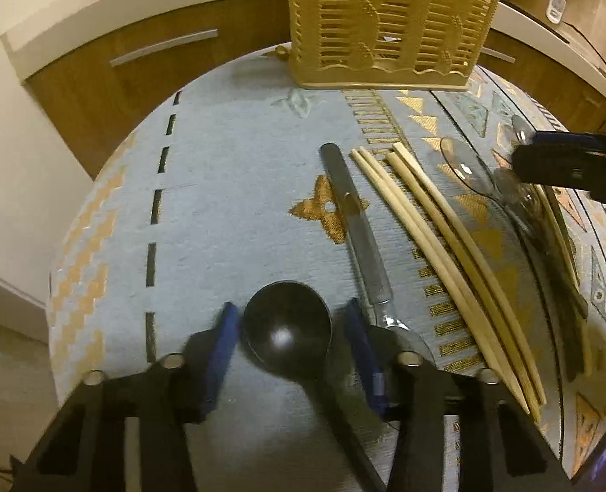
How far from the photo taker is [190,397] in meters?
0.065

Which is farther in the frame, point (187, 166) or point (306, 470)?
point (187, 166)

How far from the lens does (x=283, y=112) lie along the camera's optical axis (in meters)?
0.192

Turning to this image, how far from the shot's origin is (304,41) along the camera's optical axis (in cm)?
16.7

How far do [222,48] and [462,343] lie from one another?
0.374 metres

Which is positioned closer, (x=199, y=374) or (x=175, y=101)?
(x=199, y=374)

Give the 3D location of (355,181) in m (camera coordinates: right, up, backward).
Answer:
(0.032, 0.039, -0.163)

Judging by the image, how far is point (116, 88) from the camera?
267 millimetres

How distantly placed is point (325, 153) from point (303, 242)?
0.210 ft

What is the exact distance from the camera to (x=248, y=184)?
162 mm

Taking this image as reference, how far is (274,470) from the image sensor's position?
0.095m

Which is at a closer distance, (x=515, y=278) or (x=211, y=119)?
(x=515, y=278)

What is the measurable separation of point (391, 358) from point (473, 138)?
199 millimetres

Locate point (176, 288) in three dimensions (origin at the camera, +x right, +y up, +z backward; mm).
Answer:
(-66, -23, -133)

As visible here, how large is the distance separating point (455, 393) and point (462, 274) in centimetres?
8.9

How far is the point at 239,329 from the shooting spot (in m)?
0.123

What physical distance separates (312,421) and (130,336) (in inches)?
4.01

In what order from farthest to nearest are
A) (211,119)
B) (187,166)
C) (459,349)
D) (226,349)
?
1. (211,119)
2. (187,166)
3. (459,349)
4. (226,349)

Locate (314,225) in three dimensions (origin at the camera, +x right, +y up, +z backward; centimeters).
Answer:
(0.6, 1.1, -15.0)

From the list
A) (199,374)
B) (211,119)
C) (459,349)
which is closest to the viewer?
(199,374)

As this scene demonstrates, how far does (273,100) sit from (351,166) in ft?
0.297

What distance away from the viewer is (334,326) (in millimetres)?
126

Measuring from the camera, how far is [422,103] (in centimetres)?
20.3
